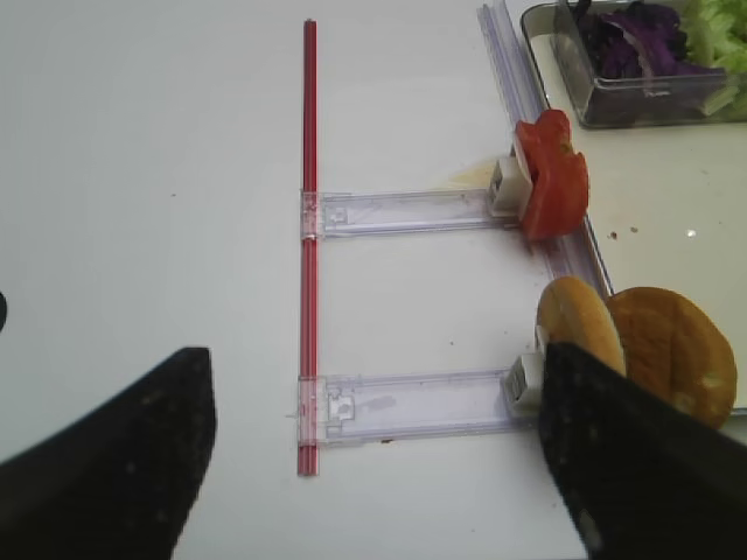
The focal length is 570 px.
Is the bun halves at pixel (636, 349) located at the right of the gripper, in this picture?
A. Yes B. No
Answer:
A.
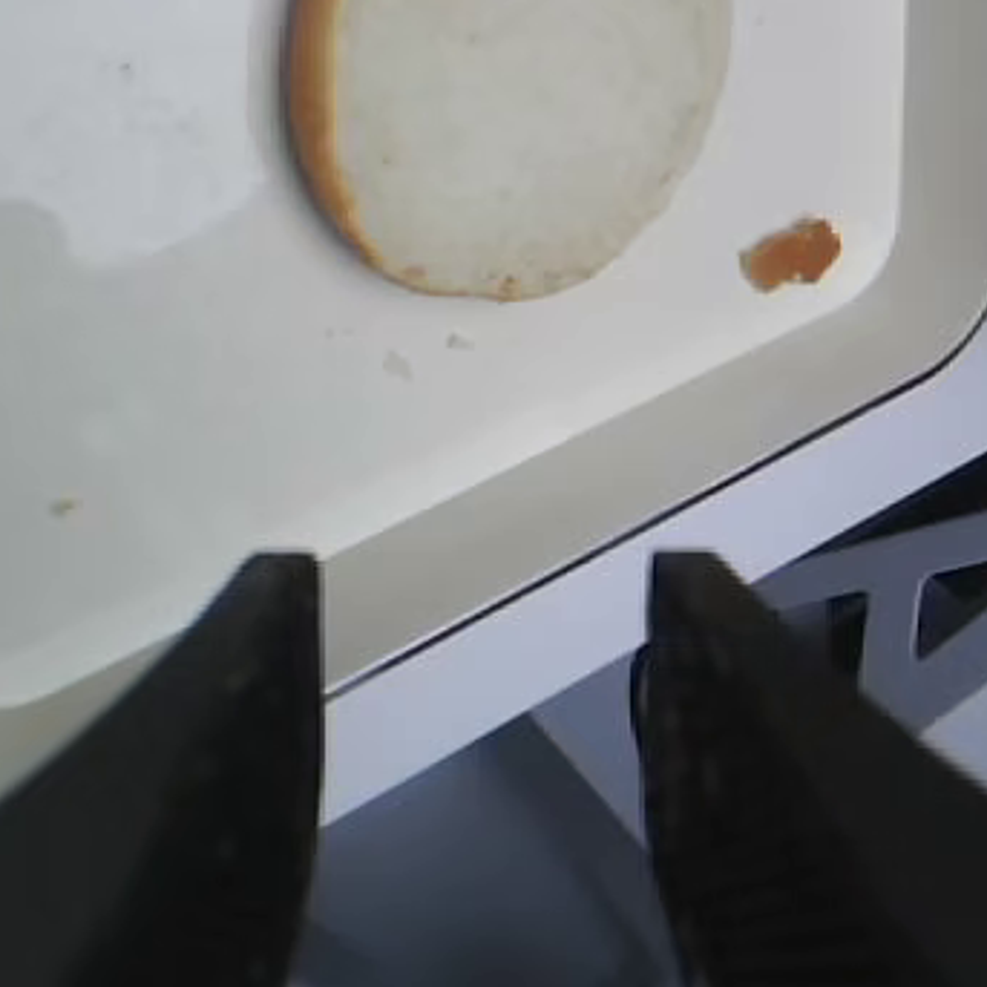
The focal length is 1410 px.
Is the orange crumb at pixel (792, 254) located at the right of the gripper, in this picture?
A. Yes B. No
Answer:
A.
